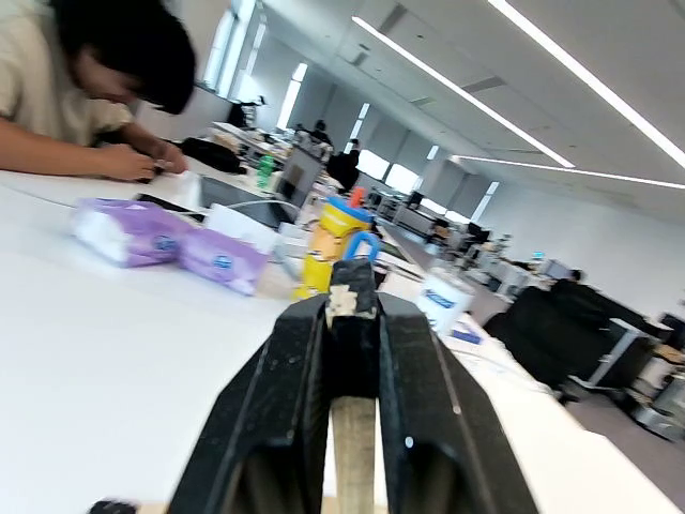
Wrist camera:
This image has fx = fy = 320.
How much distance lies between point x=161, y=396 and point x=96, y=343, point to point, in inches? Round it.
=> Around 3 inches, point to point.
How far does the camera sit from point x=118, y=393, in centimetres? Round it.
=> The camera is 28 centimetres from point x=118, y=393.
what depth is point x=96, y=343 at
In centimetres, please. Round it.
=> Depth: 32 centimetres.
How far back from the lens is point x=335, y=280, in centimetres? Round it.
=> Roughly 9 centimetres from the viewpoint.
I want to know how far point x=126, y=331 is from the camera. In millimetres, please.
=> 346 millimetres or so.
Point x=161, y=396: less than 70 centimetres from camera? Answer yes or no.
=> yes
